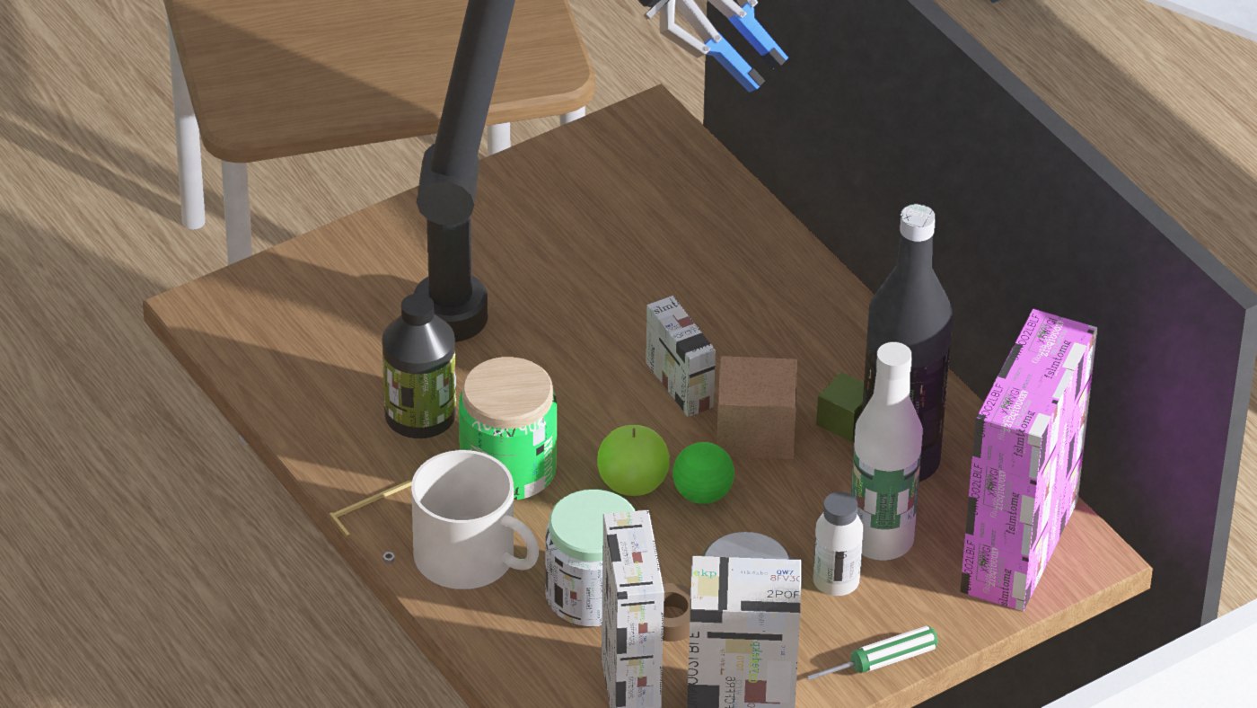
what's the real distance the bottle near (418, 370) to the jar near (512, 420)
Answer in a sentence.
Going straight from the bottle near (418, 370) to the jar near (512, 420) covers 0.12 meters.
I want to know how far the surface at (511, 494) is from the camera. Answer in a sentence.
The surface at (511, 494) sits 4.10 meters from the camera.
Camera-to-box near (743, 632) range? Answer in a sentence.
The box near (743, 632) appears at a camera distance of 3.91 meters.
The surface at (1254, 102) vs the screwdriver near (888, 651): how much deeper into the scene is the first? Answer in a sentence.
Along the optical axis, the surface at (1254, 102) lies beyond the screwdriver near (888, 651) by 1.68 meters.
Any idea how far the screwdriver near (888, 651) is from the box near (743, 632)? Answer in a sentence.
From the screwdriver near (888, 651) to the box near (743, 632) it is 0.20 meters.
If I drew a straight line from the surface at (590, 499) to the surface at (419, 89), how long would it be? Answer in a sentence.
The vector from the surface at (590, 499) to the surface at (419, 89) has a length of 1.06 meters.
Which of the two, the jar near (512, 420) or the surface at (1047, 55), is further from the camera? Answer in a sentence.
Seen from the camera, of the jar near (512, 420) and the surface at (1047, 55) the further one is the surface at (1047, 55).
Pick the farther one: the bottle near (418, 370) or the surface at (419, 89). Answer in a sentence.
Between the bottle near (418, 370) and the surface at (419, 89), the greater distance from the camera belongs to the surface at (419, 89).
